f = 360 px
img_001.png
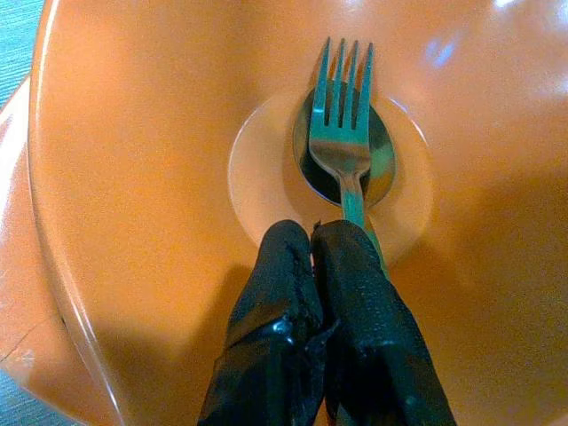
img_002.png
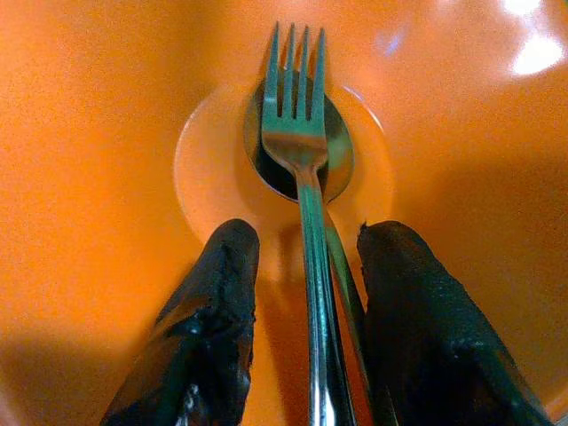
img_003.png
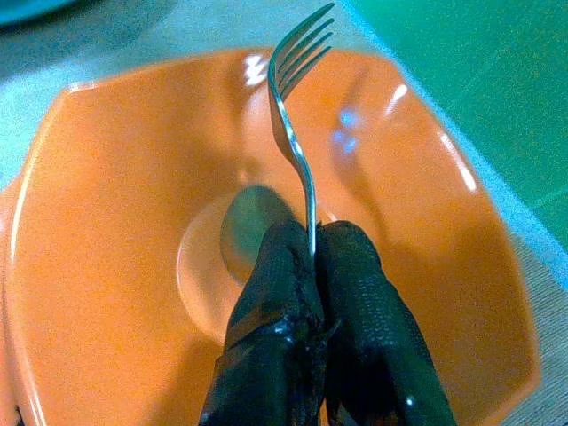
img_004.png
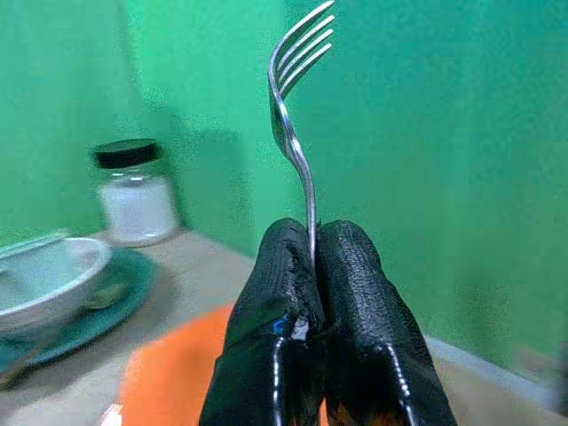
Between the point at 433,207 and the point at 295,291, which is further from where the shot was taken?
point at 433,207
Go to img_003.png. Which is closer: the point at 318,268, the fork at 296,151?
point at 318,268
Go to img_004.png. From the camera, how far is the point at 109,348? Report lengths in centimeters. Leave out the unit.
35.1
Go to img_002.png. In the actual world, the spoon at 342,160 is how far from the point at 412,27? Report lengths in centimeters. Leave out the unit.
6.0
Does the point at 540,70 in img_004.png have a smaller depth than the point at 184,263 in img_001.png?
No
